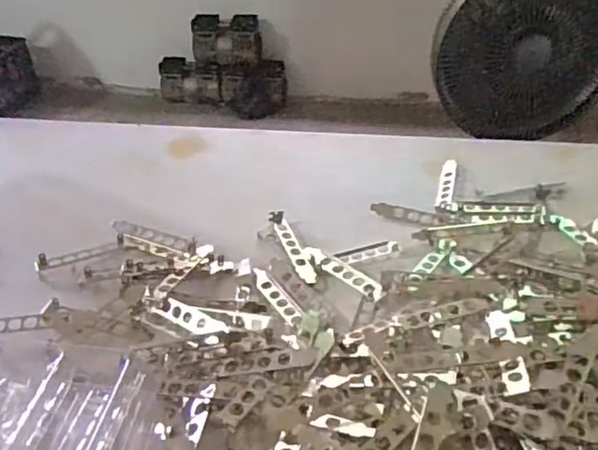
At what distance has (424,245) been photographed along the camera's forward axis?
0.679m

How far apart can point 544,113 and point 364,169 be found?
558mm

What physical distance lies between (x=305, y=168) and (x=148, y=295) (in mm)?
325

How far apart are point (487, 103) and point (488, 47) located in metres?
0.110

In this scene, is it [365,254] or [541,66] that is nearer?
[365,254]

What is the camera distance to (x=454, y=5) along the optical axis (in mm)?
1080

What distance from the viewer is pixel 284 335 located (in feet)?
1.758

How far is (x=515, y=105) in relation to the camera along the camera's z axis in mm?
1172

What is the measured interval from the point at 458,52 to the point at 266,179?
1.762 feet

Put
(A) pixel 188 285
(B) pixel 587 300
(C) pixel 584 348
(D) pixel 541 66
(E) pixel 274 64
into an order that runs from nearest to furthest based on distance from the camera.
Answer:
1. (C) pixel 584 348
2. (B) pixel 587 300
3. (A) pixel 188 285
4. (D) pixel 541 66
5. (E) pixel 274 64

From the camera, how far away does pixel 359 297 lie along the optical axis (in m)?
0.601

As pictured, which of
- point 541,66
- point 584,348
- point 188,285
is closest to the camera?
point 584,348

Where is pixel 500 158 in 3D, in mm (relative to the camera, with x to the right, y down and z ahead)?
(287, -95, 838)

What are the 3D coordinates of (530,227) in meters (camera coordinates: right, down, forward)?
(0.271, 0.003, 0.685)

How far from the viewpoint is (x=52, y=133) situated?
3.055 feet

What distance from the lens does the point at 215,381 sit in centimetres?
51.2

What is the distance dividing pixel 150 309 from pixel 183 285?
0.050 m

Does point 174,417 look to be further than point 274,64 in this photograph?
No

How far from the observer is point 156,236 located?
713mm

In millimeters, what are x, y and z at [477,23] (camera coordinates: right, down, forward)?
(331, -372, 1099)

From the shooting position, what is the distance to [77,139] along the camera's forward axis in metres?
0.925

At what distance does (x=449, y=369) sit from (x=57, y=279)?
1.396ft

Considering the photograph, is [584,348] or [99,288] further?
[99,288]
